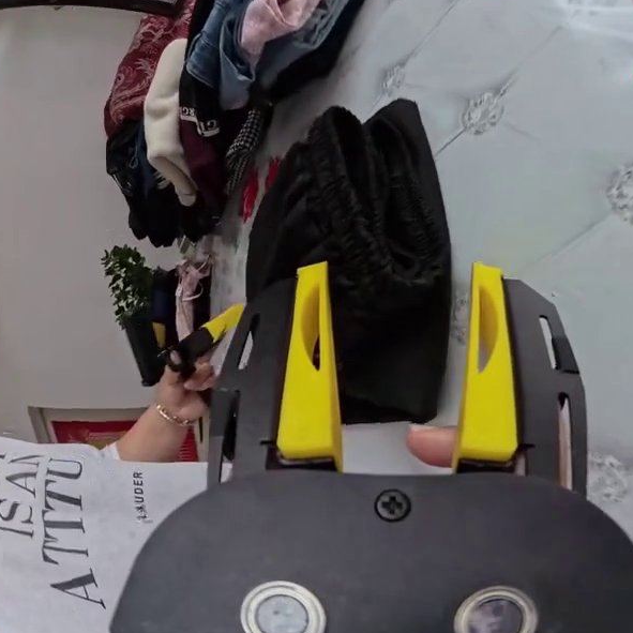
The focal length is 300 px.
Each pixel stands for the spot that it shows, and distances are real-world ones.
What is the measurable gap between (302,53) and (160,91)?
437mm

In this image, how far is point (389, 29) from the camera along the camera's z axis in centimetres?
22.2

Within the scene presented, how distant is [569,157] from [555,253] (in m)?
0.054

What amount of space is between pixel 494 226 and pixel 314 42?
13.10 inches

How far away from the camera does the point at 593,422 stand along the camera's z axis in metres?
0.102

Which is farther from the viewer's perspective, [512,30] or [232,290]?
[232,290]

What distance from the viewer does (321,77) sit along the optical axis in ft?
1.154

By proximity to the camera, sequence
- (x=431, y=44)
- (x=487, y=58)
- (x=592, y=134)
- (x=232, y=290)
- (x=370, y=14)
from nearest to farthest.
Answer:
(x=592, y=134) → (x=487, y=58) → (x=431, y=44) → (x=370, y=14) → (x=232, y=290)

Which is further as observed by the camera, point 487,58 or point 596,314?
point 487,58

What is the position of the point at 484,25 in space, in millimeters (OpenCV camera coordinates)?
(115, -216, 130)

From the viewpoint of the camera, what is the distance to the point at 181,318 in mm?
1010

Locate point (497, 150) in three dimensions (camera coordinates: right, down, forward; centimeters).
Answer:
(10.9, -10.1, 14.3)

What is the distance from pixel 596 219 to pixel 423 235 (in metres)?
0.102

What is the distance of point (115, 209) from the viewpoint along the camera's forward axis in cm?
160.3

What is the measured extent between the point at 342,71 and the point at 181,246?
1.325 metres

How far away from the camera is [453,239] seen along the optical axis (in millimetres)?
179

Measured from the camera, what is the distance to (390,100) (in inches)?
8.99

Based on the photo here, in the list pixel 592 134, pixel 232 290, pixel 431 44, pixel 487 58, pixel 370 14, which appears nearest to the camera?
pixel 592 134

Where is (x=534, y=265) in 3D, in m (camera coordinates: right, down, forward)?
(0.116, -0.025, 0.130)

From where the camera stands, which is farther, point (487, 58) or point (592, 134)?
point (487, 58)

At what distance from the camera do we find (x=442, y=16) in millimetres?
161

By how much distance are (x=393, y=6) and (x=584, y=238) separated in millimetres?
333

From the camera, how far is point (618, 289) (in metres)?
0.091
